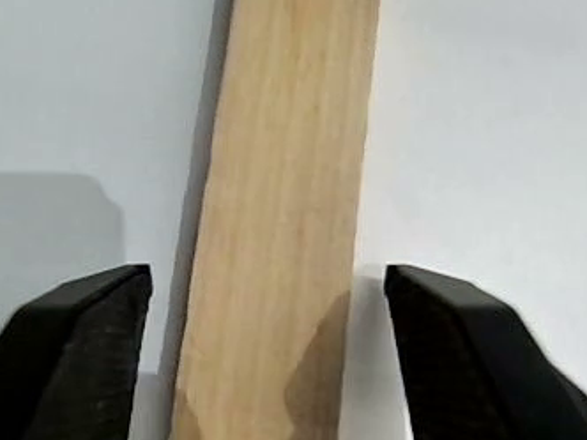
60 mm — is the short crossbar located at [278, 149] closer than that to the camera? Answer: no
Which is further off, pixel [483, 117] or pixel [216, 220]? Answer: pixel [483, 117]
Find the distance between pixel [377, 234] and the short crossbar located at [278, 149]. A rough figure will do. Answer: ~29 mm
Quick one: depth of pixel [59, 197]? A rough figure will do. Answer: ~111 mm
